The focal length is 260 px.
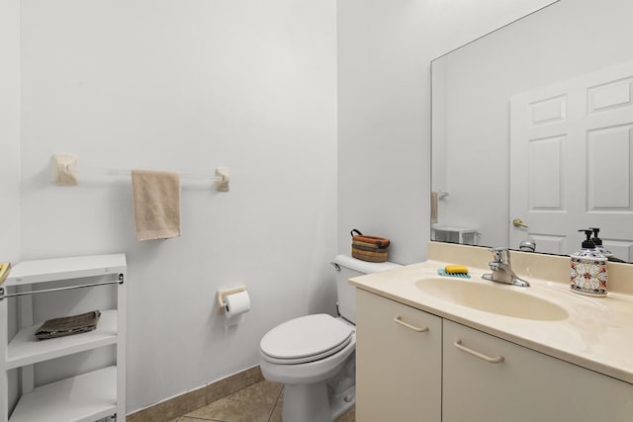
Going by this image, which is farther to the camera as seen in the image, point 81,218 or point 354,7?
point 354,7

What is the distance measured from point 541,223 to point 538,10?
79 centimetres

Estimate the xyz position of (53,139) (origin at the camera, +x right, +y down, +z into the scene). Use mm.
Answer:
(-1036, -281, 1017)

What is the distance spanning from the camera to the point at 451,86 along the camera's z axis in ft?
3.97

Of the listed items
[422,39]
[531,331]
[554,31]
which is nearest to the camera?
[531,331]

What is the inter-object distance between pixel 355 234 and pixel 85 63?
1.59 meters

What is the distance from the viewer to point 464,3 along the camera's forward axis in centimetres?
116

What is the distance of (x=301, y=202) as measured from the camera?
5.60 feet

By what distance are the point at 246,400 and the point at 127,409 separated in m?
0.55

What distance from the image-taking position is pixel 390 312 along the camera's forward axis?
822 mm

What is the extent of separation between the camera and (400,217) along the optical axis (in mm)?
1450

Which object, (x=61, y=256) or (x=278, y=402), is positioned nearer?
(x=61, y=256)

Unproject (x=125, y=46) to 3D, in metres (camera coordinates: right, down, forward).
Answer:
(-0.85, -0.73, 1.15)

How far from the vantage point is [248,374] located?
4.95ft

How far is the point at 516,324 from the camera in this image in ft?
1.98

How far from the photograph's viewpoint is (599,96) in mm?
831

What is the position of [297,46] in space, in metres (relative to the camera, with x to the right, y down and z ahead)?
(-0.12, -1.06, 1.67)

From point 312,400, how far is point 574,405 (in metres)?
1.01

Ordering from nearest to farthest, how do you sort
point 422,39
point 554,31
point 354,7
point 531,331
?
point 531,331 → point 554,31 → point 422,39 → point 354,7

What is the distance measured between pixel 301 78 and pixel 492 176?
126 centimetres

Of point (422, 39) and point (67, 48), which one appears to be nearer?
point (67, 48)

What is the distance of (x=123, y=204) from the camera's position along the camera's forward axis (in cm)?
115

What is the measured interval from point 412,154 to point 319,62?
0.96 meters
